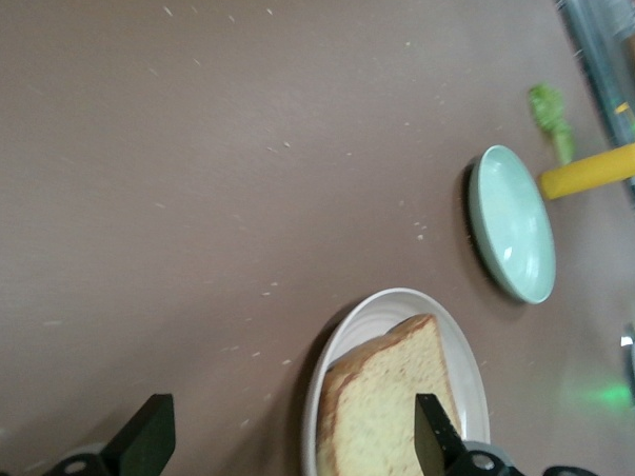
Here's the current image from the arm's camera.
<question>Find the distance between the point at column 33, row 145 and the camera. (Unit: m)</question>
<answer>It's roughly 0.203 m from the lens.</answer>
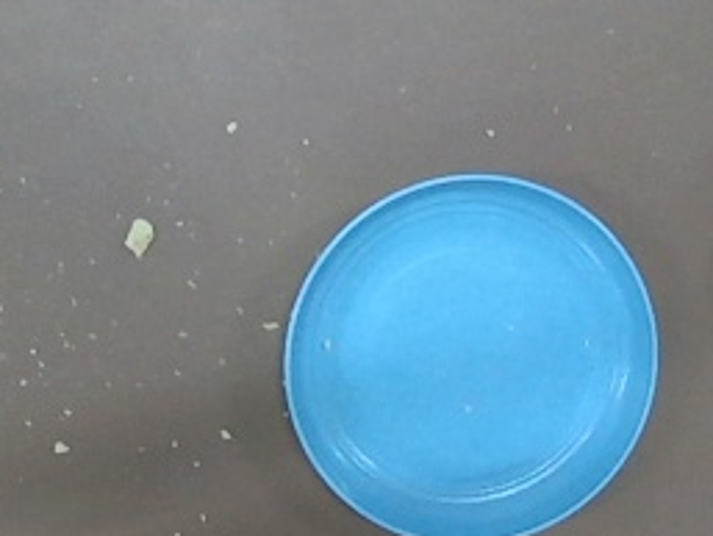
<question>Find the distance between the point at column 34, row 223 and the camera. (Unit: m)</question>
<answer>It's roughly 0.565 m from the lens.</answer>
